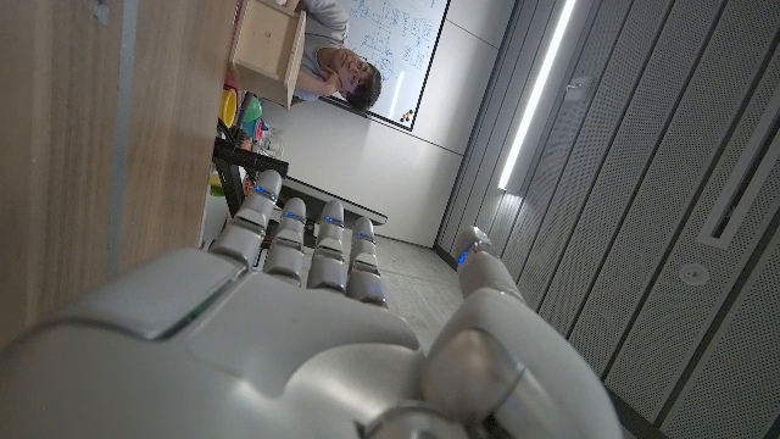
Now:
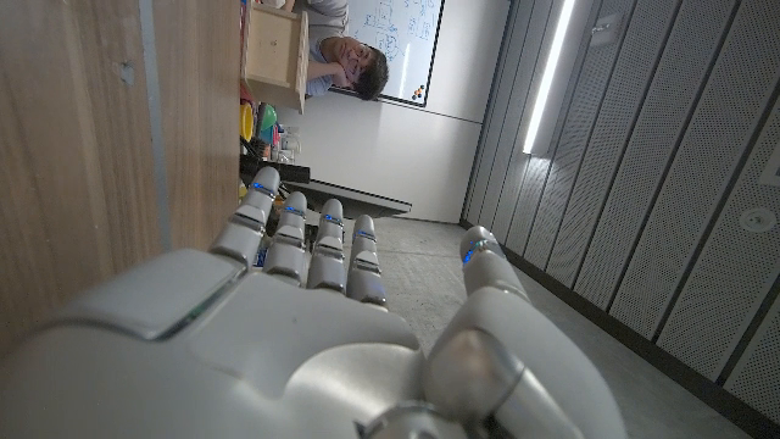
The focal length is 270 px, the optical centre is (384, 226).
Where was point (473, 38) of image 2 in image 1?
[462, 76]
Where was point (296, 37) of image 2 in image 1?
[292, 33]
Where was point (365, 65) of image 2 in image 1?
[363, 78]
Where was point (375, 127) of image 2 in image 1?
[362, 142]
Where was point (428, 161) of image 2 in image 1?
[409, 183]
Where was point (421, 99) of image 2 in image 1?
[408, 123]
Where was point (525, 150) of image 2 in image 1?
[501, 186]
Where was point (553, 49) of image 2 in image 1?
[532, 97]
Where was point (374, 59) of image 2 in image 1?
[372, 74]
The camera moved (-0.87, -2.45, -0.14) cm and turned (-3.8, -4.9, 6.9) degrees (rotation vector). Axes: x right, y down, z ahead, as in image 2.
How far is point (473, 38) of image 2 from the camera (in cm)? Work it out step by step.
Same point in image 1: (462, 76)
Lens distortion: small, but non-square pixels can throw off triangulation
Depth ≈ 210.1 cm
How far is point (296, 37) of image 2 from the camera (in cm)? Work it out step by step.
Same point in image 1: (292, 33)
Lens distortion: small, but non-square pixels can throw off triangulation
Depth ≈ 54.0 cm
